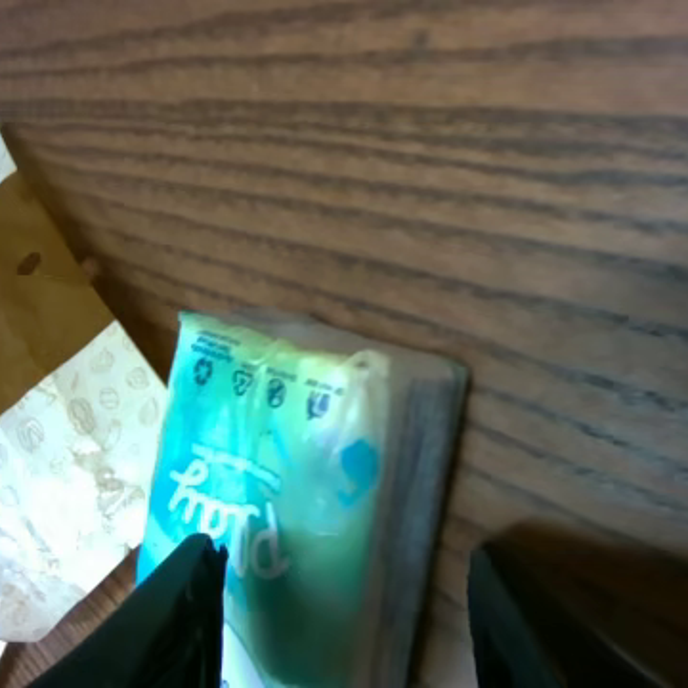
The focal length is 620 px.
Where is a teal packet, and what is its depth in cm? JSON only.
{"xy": [312, 419], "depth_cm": 9.4}
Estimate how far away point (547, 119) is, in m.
0.105
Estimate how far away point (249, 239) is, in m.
0.142
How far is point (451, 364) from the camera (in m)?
0.109
